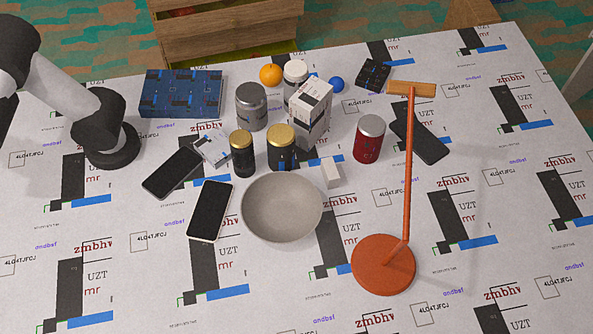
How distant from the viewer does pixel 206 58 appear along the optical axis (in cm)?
257.8

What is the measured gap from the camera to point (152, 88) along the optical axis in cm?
132.2

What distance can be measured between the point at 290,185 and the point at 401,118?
0.35 meters

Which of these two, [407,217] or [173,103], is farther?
[173,103]

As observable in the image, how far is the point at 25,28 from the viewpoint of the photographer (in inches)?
38.64

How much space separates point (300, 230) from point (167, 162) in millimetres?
370

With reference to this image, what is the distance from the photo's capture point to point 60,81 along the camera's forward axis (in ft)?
3.41

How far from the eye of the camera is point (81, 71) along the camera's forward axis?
8.340 ft

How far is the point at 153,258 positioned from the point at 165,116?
15.25 inches

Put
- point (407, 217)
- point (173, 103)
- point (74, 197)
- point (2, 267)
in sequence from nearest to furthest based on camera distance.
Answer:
point (407, 217)
point (2, 267)
point (74, 197)
point (173, 103)

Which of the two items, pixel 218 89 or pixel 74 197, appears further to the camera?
pixel 218 89

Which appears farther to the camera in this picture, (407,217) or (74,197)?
(74,197)

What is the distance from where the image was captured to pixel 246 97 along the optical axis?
3.958ft

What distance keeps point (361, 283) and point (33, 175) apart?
2.667 ft

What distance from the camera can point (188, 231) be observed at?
1.13m

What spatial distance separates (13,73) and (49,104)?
11.4cm

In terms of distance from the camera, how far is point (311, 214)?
1147 mm

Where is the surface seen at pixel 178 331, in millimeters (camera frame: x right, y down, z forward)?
(-238, 332, 1019)

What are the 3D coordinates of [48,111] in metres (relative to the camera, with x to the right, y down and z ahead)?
(-0.648, -0.146, 1.322)

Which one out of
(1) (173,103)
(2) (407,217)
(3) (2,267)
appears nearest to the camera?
(2) (407,217)

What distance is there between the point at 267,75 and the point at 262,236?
452 mm

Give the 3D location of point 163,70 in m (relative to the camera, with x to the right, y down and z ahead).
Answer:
(-0.358, -0.258, 1.357)

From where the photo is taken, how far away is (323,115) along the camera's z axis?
3.994 ft
